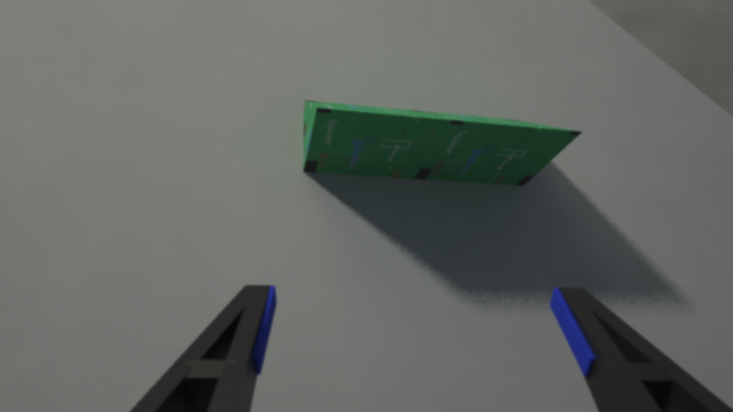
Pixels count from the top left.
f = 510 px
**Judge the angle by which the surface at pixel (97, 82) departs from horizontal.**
Roughly 0 deg.

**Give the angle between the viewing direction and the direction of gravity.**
Roughly 28 deg.

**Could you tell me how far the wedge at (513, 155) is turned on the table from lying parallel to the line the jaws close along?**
Roughly 3 deg.

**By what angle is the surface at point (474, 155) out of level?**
Roughly 90 deg.

